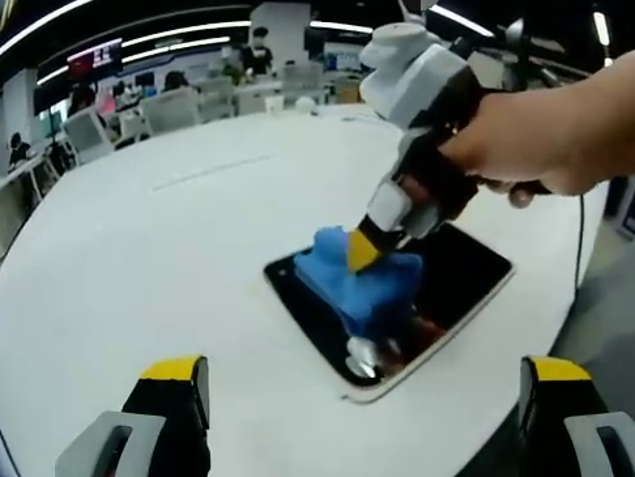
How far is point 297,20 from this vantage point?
454.0cm

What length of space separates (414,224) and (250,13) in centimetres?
634.1

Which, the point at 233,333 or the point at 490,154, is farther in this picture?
the point at 233,333

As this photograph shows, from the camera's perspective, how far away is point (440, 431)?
134mm

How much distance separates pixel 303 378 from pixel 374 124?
0.849 meters

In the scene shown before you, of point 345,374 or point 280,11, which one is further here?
point 280,11

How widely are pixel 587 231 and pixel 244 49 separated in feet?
15.886

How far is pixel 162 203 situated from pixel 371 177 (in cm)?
36.7

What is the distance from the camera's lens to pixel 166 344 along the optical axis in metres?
0.201

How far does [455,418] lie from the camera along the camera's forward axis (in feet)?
0.459

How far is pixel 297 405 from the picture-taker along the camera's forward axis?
16.2 centimetres

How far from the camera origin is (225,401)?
0.163 m

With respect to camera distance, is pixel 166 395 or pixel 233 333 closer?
pixel 166 395

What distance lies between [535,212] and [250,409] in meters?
0.491

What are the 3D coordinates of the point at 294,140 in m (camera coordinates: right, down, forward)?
(-0.064, -0.251, 0.686)

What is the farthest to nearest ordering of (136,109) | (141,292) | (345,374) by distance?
(136,109)
(141,292)
(345,374)

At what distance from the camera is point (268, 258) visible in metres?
0.294

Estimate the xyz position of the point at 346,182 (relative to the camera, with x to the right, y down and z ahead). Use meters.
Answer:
(0.048, -0.093, 0.450)

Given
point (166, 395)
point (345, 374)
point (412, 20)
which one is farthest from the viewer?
point (412, 20)

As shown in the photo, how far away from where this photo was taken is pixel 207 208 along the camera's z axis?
393 millimetres

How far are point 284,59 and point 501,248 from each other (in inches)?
236.35

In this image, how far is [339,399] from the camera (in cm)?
16.5

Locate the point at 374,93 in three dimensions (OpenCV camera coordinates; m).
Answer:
(0.037, -0.101, 0.172)
